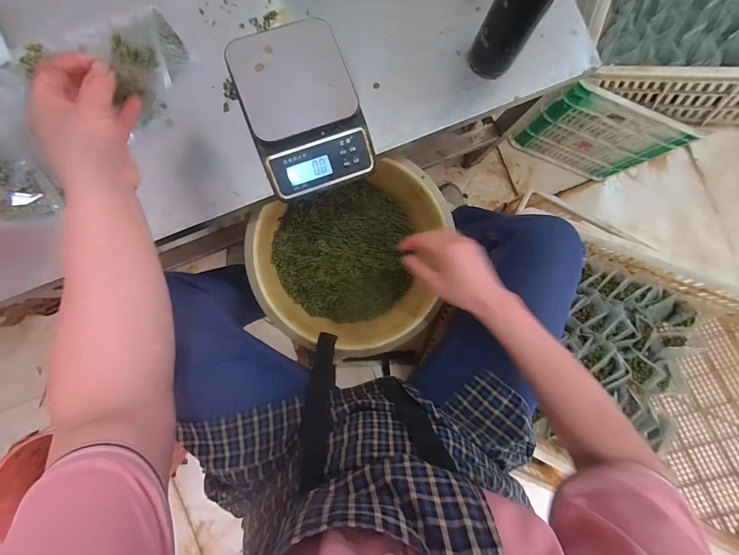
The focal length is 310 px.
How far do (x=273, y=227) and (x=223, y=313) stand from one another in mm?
208

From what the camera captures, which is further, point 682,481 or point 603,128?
point 603,128

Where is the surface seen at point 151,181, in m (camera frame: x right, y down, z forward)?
(-0.352, -0.155, 0.507)

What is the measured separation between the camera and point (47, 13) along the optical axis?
44.0cm

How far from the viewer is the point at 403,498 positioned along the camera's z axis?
26.2 centimetres

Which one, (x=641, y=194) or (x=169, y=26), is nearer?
(x=169, y=26)

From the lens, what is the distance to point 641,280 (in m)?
0.632

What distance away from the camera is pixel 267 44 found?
0.415 m

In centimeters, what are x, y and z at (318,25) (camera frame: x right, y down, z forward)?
(-6.9, -34.2, 42.5)

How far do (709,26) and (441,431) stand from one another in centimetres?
95.1

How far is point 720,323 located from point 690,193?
0.598 m

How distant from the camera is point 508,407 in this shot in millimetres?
430

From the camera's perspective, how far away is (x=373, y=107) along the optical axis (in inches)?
18.78

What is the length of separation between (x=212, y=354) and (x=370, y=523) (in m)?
0.298

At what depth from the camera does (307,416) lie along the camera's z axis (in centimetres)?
44.0

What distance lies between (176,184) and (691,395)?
3.669ft

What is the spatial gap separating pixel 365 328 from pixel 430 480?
14.97 inches

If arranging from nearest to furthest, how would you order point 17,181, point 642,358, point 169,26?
point 17,181 → point 169,26 → point 642,358

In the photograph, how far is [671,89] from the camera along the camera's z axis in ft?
2.150

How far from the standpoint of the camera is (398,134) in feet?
1.575

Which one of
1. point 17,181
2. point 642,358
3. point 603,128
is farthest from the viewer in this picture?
point 603,128

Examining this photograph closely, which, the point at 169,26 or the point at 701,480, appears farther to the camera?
the point at 701,480

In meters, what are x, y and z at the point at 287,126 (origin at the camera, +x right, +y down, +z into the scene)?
(-0.108, -0.198, 0.413)
